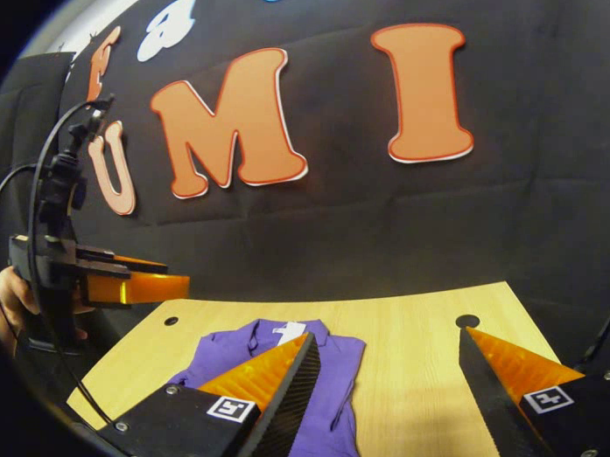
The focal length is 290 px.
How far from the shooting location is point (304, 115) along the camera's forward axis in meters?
0.449

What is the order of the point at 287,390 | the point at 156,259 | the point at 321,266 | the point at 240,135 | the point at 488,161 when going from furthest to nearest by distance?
1. the point at 156,259
2. the point at 321,266
3. the point at 240,135
4. the point at 488,161
5. the point at 287,390

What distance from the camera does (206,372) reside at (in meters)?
0.486

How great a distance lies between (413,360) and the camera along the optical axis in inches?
16.67

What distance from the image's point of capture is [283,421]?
0.274ft

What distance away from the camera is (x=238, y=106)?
1.526 ft

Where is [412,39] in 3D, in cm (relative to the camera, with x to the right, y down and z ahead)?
(14.8, -34.9, 33.2)

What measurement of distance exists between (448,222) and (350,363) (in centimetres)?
36.3

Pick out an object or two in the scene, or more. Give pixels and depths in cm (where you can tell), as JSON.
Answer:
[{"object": "cable", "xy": [35, 185]}, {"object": "garment", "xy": [328, 387], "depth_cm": 40.4}, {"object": "table", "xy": [410, 405], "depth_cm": 32.7}]

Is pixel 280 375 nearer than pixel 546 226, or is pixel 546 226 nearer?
pixel 280 375

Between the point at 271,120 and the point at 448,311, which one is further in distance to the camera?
the point at 448,311

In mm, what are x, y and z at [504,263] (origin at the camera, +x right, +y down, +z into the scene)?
(444, 96, 514)

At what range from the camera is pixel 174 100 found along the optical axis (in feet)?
1.616

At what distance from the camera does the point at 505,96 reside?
0.337 m

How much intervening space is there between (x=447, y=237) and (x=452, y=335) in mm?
230

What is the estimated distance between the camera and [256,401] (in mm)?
87

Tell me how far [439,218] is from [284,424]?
506 millimetres

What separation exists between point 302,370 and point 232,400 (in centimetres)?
4.7
